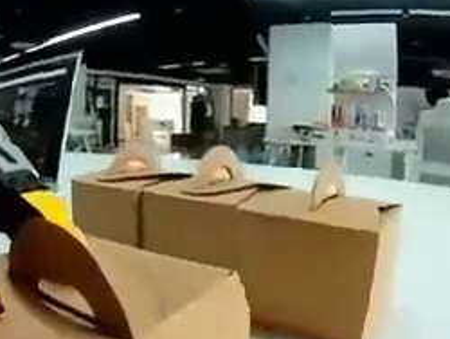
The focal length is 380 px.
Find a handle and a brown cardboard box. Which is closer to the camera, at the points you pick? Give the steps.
Handle: pixel (45, 251), depth: about 12.7 cm
Brown cardboard box: pixel (314, 267), depth: about 22.2 cm
Depths: 12.7 < 22.2
Closer: handle
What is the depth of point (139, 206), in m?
0.31
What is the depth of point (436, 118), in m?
2.32
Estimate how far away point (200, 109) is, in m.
5.15
